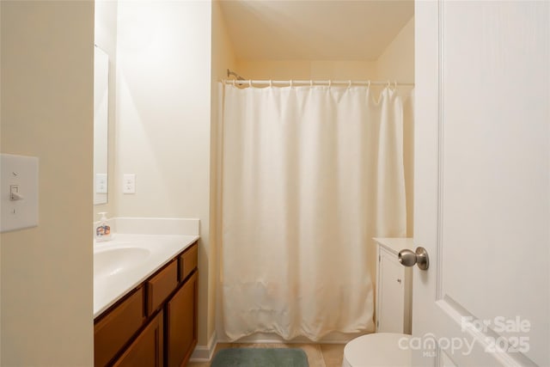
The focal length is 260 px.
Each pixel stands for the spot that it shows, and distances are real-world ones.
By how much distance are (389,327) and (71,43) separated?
202 cm

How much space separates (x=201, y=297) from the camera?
70.7 inches

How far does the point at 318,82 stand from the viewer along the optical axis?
2074 millimetres

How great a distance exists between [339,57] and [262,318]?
2.61m

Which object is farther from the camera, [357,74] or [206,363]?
[357,74]

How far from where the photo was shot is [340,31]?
7.60 feet

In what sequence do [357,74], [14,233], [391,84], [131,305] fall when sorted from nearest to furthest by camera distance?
[14,233] → [131,305] → [391,84] → [357,74]

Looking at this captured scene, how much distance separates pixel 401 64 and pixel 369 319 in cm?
211

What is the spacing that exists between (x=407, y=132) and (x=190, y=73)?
170 centimetres

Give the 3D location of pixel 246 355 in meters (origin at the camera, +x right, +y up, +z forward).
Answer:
(-0.20, -1.21, 1.83)

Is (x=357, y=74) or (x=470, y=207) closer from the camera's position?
(x=470, y=207)

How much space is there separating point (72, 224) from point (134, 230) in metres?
1.42

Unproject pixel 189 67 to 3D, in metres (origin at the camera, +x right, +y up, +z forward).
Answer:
(-0.58, 0.78, 1.76)

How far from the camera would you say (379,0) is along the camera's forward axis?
76.2 inches

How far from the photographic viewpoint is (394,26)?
2.24 metres

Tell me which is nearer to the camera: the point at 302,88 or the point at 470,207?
the point at 470,207

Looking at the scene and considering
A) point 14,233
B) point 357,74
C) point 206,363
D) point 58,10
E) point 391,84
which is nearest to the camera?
point 14,233

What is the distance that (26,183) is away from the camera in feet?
1.28

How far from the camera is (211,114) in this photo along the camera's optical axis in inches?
71.2

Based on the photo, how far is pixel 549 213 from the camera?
36 centimetres

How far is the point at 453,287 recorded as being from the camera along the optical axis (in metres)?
0.58

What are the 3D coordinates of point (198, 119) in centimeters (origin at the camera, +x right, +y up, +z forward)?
(-51, 44, 177)

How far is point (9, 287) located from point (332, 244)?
6.15 feet
